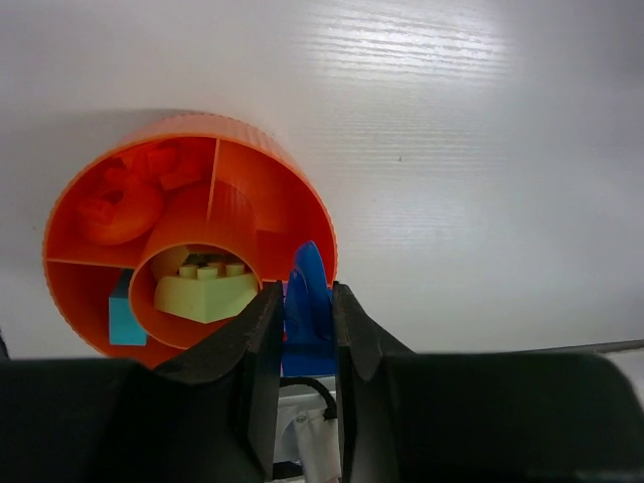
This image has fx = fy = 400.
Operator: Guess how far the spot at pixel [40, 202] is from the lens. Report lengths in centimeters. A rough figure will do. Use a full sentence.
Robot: The spot at pixel [40, 202] appears at a camera distance of 26 centimeters.
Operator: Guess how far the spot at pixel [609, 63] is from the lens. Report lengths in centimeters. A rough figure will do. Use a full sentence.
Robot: The spot at pixel [609, 63] appears at a camera distance of 30 centimeters.
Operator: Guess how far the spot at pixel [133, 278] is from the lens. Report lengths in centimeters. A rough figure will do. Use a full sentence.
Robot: The spot at pixel [133, 278] appears at a camera distance of 17 centimeters.
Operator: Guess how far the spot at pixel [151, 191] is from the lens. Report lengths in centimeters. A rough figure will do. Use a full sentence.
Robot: The spot at pixel [151, 191] appears at a camera distance of 22 centimeters.
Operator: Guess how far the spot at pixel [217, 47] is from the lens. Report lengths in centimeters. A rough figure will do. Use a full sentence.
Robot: The spot at pixel [217, 47] appears at a camera distance of 24 centimeters.
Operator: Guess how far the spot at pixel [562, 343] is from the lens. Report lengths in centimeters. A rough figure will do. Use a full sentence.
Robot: The spot at pixel [562, 343] appears at a camera distance of 44 centimeters.
